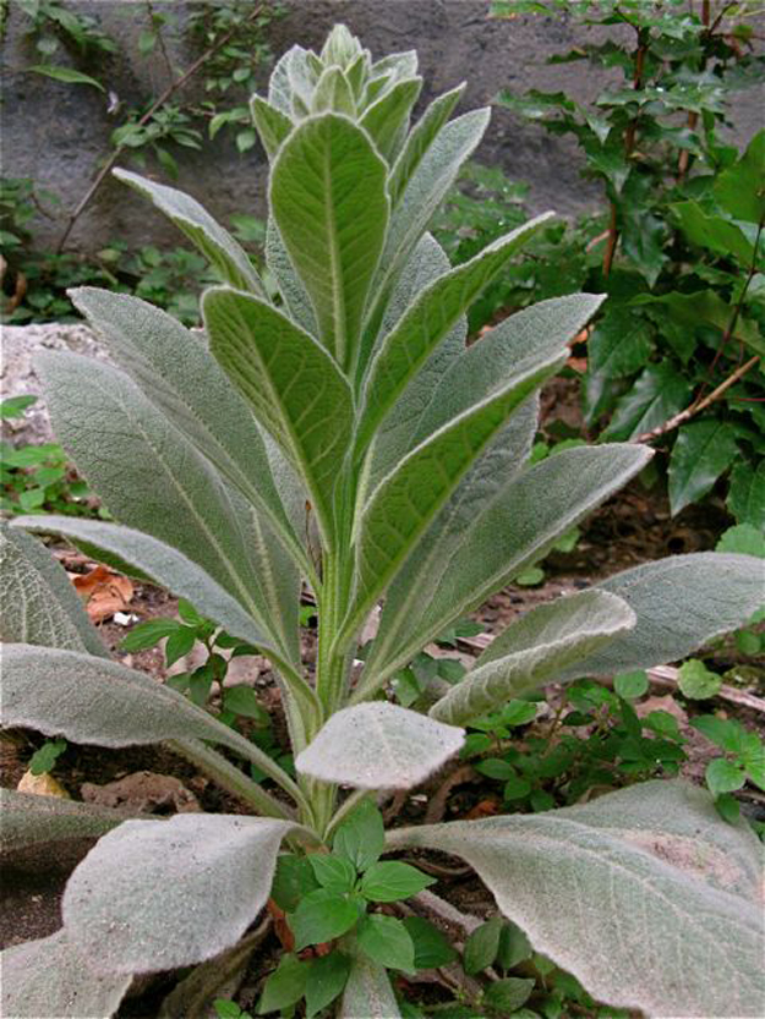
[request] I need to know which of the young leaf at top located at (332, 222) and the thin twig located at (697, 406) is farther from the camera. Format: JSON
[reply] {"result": "thin twig"}
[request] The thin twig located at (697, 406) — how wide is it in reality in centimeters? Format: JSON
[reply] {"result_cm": 0.9}
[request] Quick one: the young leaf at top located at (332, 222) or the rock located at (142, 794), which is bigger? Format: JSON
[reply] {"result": "young leaf at top"}
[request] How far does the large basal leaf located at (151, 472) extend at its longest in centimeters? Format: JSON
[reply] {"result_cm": 27.7}
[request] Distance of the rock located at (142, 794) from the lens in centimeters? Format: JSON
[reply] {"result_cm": 120.9}
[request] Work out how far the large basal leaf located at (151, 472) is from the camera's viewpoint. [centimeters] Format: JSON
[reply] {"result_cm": 111.6}
